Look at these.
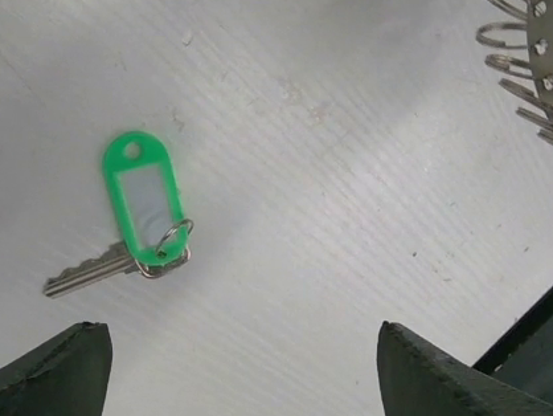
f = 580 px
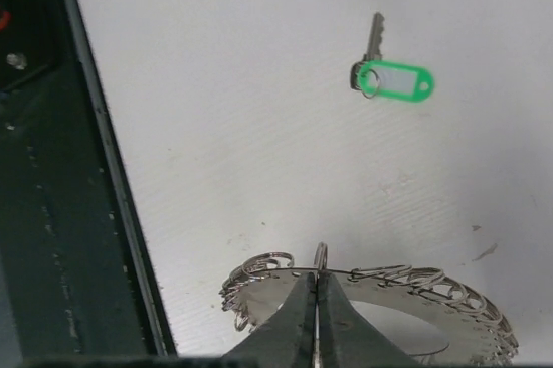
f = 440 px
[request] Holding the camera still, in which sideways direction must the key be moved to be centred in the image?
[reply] left
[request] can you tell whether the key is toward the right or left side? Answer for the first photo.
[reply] left
